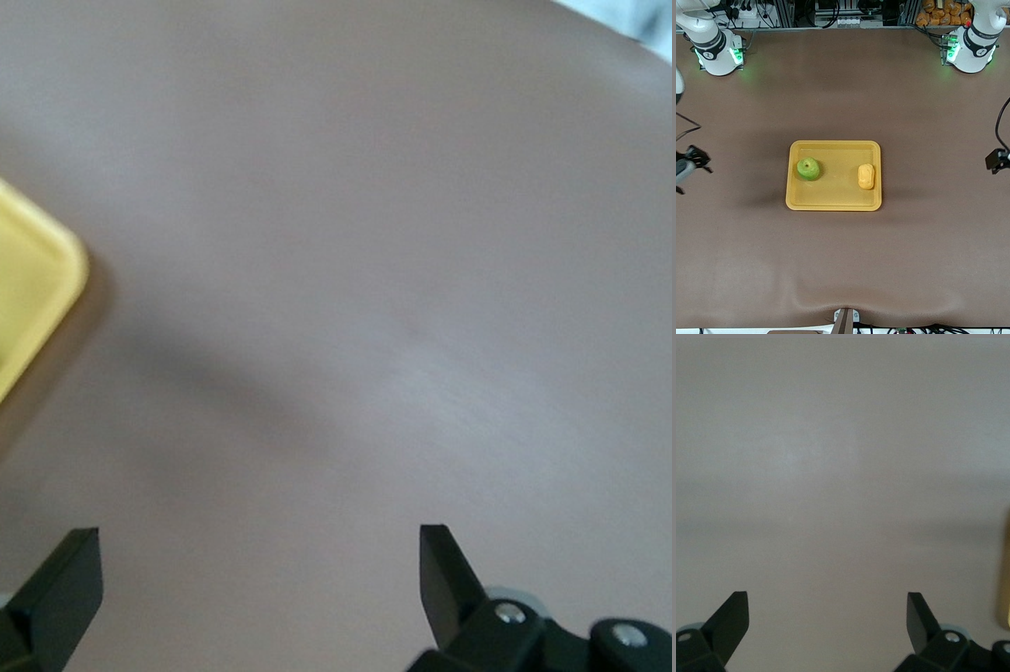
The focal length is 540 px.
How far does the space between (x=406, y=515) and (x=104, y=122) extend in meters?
0.403

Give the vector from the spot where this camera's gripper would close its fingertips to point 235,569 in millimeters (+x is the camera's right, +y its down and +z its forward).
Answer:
(-56, 125, 258)

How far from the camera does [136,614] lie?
0.419 m

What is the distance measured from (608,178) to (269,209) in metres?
0.265

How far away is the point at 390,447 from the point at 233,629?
19.0 cm

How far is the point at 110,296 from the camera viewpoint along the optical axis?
1.416 feet

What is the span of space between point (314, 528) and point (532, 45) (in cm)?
41.8

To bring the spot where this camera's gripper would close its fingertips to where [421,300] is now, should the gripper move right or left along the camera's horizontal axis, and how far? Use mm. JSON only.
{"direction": "right", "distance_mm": 90}

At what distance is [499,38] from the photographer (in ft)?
1.440

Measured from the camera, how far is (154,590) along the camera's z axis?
0.420m

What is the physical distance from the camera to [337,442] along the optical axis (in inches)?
16.74

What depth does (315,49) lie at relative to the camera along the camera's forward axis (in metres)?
0.441

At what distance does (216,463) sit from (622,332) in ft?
1.082

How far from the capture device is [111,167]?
1.432 feet

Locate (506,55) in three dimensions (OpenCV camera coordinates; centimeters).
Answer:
(13.4, -22.3, 43.8)

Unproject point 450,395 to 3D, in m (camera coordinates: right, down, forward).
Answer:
(0.087, 0.046, 0.426)

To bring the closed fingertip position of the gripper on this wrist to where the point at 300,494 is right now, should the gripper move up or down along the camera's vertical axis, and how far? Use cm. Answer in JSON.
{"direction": "down", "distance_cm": 6.4}

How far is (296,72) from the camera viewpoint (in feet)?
1.443

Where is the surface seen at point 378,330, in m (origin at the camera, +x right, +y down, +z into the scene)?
(0.033, -0.005, 0.429)

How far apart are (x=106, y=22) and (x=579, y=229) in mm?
424

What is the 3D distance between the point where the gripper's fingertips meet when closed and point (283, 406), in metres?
0.265

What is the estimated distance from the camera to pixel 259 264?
0.432 meters
